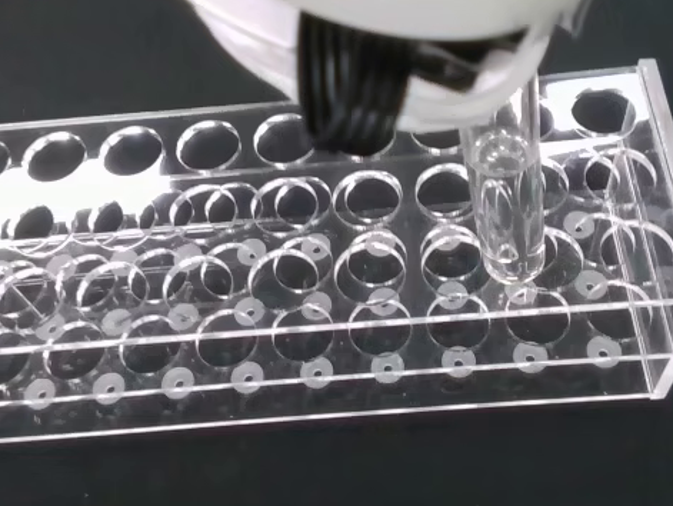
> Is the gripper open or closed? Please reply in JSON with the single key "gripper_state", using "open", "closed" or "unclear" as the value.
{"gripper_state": "unclear"}
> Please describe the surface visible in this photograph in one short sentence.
The surface is plain and dark, nearly black.
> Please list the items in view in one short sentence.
In view are a clear rack with round holes, a transparent tube containing clear liquid, and part of a white device with a black ribbed section.
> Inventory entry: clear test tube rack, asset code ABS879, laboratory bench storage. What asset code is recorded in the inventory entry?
ABS879
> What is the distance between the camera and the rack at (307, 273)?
The photo places the rack at (307, 273) at a depth of 30.8 centimetres.
